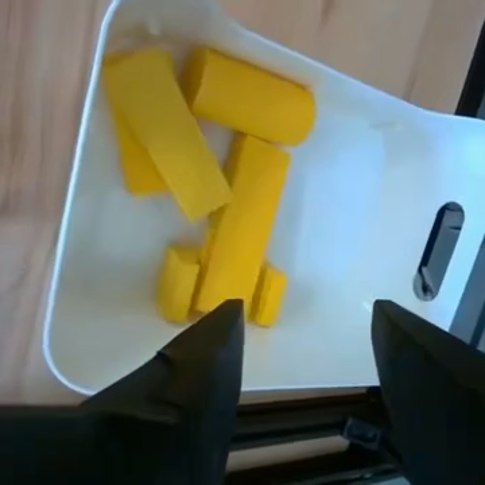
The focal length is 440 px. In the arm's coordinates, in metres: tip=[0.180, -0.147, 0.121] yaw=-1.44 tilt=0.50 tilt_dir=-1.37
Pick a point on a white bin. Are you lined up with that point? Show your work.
White bin: at (394, 159)
Where the gripper would land: (168, 211)
Gap right in the image ≈ 0.139 m
Gap up in the image ≈ 0.019 m
Image right, in the arm's axes = (cos(yaw), sin(yaw)) = (cos(-1.44), sin(-1.44)) = (0.130, -0.991)
Image up, in the arm's axes = (-sin(yaw), cos(yaw)) = (0.991, 0.130)
Move = gap right × image right + gap up × image up = 0.139 × (0.130, -0.991) + 0.019 × (0.991, 0.130) = (0.037, -0.135) m
Goal = tip + move = (0.180, -0.147) + (0.037, -0.135) = (0.217, -0.282) m
Distance to move = √(0.037² + (-0.135)²) = 0.140 m
Lined up (within 0.02 m)? 0.140 ≥ 0.02, so no
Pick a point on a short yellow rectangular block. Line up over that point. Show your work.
Short yellow rectangular block: at (181, 264)
Where the gripper would land: (168, 211)
Gap right in the image ≈ -0.001 m
Gap up in the image ≈ -0.022 m
Image right, in the arm's axes = (cos(yaw), sin(yaw)) = (cos(-1.44), sin(-1.44)) = (0.130, -0.991)
Image up, in the arm's axes = (-sin(yaw), cos(yaw)) = (0.991, 0.130)
Move = gap right × image right + gap up × image up = -0.001 × (0.130, -0.991) + (-0.022) × (0.991, 0.130) = (-0.022, -0.002) m
Goal = tip + move = (0.180, -0.147) + (-0.022, -0.002) = (0.158, -0.149) m
Distance to move = √((-0.022)² + (-0.002)²) = 0.022 m
Lined up before moving (within 0.02 m)? 0.022 ≥ 0.02, so no
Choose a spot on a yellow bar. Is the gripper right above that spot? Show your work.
Yellow bar: at (259, 160)
Where the gripper would land: (168, 211)
Gap right in the image ≈ 0.043 m
Gap up in the image ≈ 0.026 m
Image right, in the arm's axes = (cos(yaw), sin(yaw)) = (cos(-1.44), sin(-1.44)) = (0.130, -0.991)
Image up, in the arm's axes = (-sin(yaw), cos(yaw)) = (0.991, 0.130)
Move = gap right × image right + gap up × image up = 0.043 × (0.130, -0.991) + 0.026 × (0.991, 0.130) = (0.031, -0.039) m
Goal = tip + move = (0.180, -0.147) + (0.031, -0.039) = (0.211, -0.186) m
Distance to move = √(0.031² + (-0.039)²) = 0.050 m
Lined up (within 0.02 m)? 0.050 ≥ 0.02, so no
